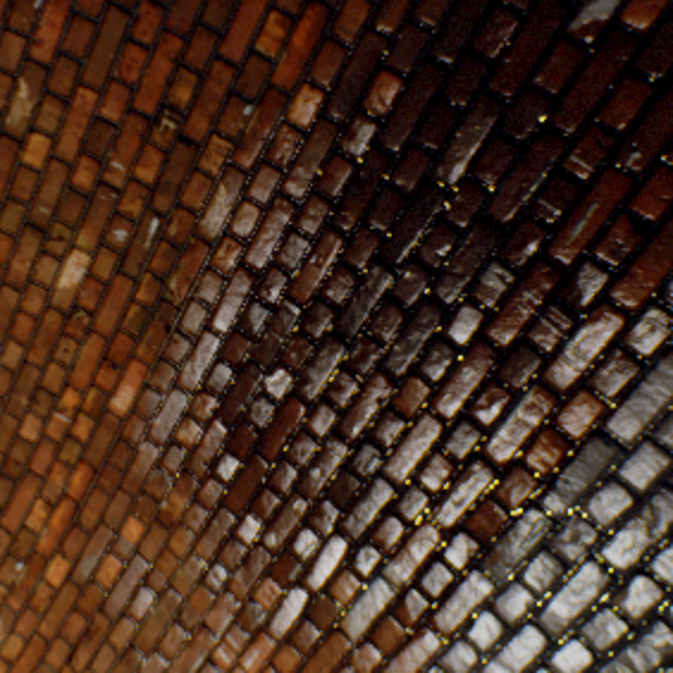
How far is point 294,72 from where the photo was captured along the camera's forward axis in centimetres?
223

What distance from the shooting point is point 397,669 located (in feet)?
8.43

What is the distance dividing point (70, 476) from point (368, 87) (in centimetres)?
192

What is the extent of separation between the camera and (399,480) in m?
2.45

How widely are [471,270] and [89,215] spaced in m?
1.28

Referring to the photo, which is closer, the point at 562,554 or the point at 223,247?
the point at 562,554

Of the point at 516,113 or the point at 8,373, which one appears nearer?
the point at 516,113

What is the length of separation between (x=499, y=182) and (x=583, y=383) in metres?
0.56

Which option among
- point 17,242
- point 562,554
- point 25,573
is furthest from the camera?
point 25,573

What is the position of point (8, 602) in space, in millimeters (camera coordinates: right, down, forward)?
(-1467, 1170, 3325)

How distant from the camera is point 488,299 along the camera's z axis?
2211 mm

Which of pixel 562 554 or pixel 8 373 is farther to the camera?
pixel 8 373

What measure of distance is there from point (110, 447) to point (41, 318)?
1.88 ft

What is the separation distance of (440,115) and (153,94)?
35.1 inches

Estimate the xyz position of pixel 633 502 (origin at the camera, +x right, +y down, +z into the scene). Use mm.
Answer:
(718, 399, 2120)

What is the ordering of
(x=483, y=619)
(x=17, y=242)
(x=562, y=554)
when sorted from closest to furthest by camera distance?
1. (x=562, y=554)
2. (x=483, y=619)
3. (x=17, y=242)

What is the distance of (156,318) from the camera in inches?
104

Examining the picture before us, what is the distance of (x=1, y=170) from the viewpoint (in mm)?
2429

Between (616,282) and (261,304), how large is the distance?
1.06 m

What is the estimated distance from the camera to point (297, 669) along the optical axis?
278 centimetres

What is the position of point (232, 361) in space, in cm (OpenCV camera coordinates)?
(-37, 8, 263)

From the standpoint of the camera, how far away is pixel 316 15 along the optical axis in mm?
2151

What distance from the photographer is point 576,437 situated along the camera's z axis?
2.16 m
